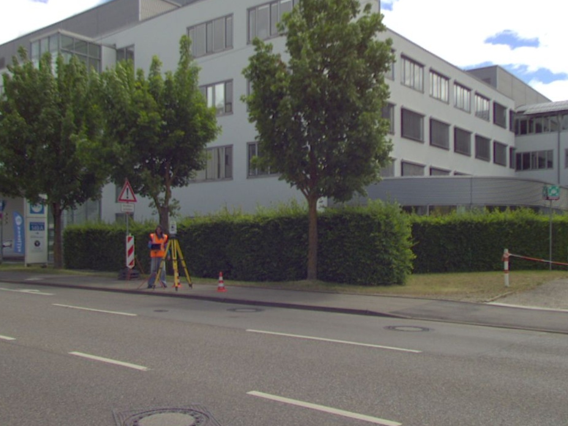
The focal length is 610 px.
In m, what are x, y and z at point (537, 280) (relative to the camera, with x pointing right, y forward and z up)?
(7.72, 19.02, -2.00)

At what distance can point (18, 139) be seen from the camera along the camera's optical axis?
25164mm

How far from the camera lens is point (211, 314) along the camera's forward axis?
1215 cm

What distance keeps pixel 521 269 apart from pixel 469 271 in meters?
1.96

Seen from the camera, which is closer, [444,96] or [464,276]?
[464,276]

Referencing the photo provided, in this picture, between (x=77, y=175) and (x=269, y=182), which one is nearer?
(x=77, y=175)

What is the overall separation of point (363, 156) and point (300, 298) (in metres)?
3.98

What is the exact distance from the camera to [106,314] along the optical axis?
11890 mm

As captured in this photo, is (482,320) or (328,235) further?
(328,235)

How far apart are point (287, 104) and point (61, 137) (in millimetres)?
14123

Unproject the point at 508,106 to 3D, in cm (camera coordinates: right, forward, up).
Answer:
(2241, 6232, 1032)

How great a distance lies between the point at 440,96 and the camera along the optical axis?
51.0 metres

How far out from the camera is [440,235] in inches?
958

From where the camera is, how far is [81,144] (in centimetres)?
2314

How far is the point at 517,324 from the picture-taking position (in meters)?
10.7

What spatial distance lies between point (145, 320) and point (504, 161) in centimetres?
5601

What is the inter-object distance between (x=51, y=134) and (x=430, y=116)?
3034 cm

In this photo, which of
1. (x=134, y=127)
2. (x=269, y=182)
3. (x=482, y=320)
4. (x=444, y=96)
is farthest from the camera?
(x=444, y=96)

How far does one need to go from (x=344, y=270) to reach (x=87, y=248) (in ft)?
57.4

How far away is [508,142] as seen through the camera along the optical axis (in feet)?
203

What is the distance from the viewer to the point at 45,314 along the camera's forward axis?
11737mm

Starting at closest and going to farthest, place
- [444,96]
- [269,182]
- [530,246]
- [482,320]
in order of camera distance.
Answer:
1. [482,320]
2. [530,246]
3. [269,182]
4. [444,96]

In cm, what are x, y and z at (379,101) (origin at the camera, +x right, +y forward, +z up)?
(244, 1593, 277)
